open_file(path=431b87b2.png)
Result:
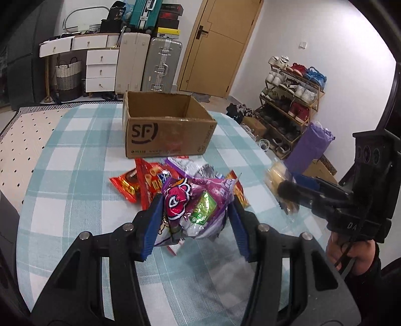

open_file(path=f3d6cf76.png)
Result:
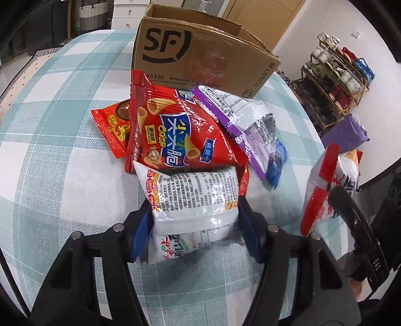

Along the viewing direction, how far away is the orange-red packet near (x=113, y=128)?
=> Approx. 15.0 cm
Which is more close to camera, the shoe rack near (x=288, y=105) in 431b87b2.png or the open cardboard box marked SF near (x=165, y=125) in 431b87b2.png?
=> The open cardboard box marked SF
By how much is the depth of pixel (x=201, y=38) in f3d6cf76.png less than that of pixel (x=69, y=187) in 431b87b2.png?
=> 9.4 cm
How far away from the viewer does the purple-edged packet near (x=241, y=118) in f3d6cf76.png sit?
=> Approx. 12.9 cm
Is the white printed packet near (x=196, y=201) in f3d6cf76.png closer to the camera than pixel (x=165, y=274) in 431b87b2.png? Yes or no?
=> Yes
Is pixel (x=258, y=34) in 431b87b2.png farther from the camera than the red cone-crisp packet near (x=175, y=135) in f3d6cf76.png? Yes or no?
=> Yes
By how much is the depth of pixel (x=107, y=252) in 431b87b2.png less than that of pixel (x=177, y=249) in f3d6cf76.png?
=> 3.3 cm
